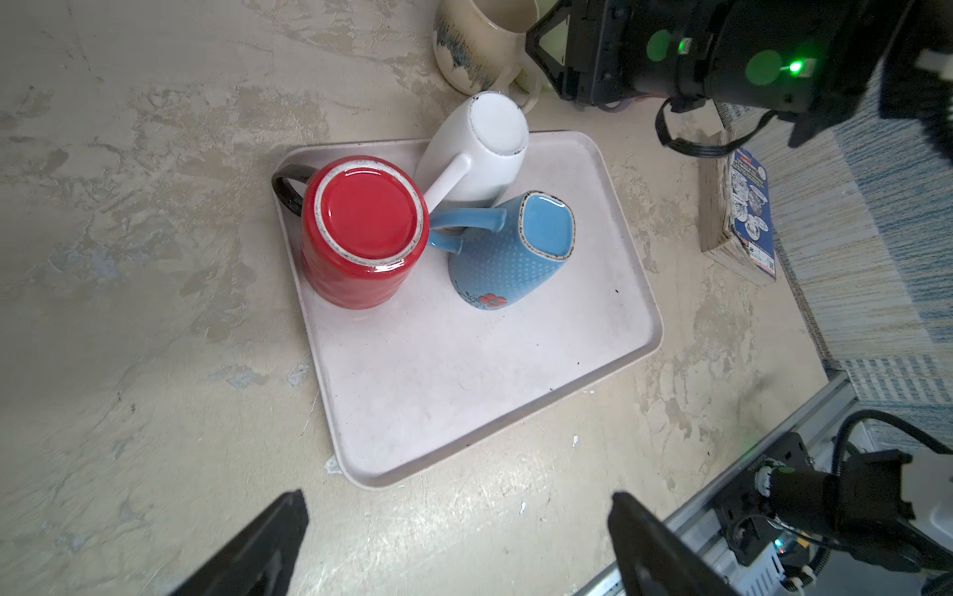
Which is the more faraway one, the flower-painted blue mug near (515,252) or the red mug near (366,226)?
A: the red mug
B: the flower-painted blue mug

B

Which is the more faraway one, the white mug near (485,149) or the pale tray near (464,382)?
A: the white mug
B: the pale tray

B

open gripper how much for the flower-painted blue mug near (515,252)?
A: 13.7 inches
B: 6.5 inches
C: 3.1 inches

C

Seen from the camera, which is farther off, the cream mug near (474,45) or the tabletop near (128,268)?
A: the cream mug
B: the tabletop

A

